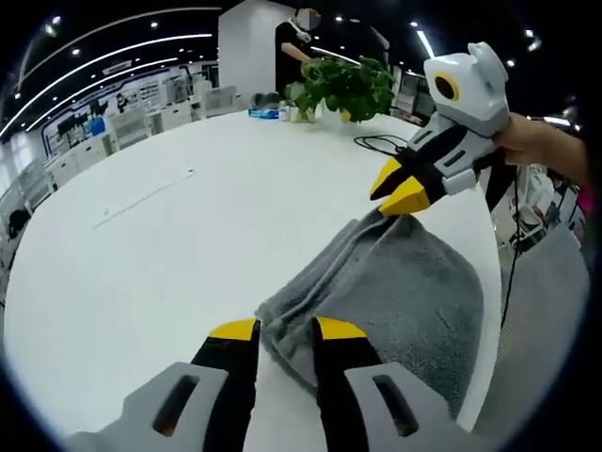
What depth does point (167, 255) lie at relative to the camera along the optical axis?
20.1 cm

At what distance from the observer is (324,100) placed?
0.541 m

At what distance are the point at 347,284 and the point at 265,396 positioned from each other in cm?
11.0

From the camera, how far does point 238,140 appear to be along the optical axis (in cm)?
50.9

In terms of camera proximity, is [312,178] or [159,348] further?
[312,178]

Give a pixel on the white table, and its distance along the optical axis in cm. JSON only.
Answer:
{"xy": [189, 245], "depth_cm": 21.6}

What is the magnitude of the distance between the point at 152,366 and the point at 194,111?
9.153ft

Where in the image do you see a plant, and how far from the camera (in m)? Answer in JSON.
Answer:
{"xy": [343, 89], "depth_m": 0.500}

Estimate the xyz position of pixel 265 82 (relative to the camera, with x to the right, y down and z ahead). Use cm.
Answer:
(-43.0, -214.9, 233.0)

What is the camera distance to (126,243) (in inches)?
8.14

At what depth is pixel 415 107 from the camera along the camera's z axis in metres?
4.503

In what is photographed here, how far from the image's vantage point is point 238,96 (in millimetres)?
2143

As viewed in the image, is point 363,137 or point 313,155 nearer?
point 313,155

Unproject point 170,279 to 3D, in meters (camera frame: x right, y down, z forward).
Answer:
(-0.132, 0.053, 0.179)

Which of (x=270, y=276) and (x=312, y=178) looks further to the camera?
(x=312, y=178)

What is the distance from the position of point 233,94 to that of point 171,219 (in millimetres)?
2788

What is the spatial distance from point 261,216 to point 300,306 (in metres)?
0.157

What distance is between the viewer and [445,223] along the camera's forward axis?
0.928 ft

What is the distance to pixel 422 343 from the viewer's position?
102mm

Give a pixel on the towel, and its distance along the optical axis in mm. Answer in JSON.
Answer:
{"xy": [404, 297], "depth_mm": 131}

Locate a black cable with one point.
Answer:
(381, 144)
